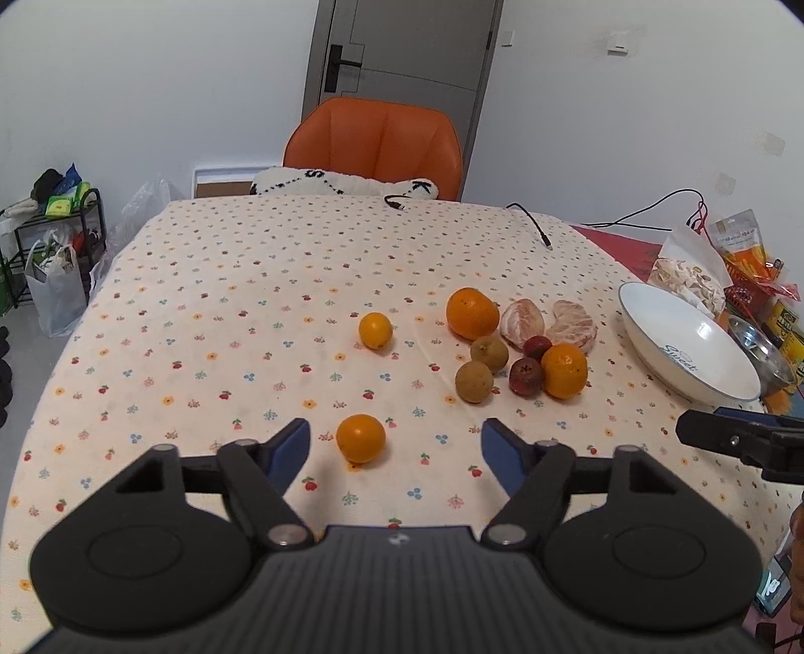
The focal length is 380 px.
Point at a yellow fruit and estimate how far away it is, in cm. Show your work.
Location: (375, 328)
Opposite edges: (375, 312), (375, 349)
Apparent size = 349 - 312 = 37 px
True size ≈ 2.6 cm
Depth = focal length * true size / apparent size = 380 * 2.6 / 37 = 26.7 cm
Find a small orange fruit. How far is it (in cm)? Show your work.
Location: (361, 434)
Opposite edges: (350, 416), (372, 459)
Apparent size = sqrt((372 - 350)^2 + (459 - 416)^2) = 48 px
True size ≈ 2.4 cm
Depth = focal length * true size / apparent size = 380 * 2.4 / 48 = 19.0 cm
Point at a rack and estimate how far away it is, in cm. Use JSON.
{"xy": [90, 210], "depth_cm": 119.2}
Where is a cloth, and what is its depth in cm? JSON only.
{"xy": [219, 330], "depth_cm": 25.4}
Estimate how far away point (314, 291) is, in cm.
31.7
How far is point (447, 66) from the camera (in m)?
1.464
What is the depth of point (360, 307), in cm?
30.7
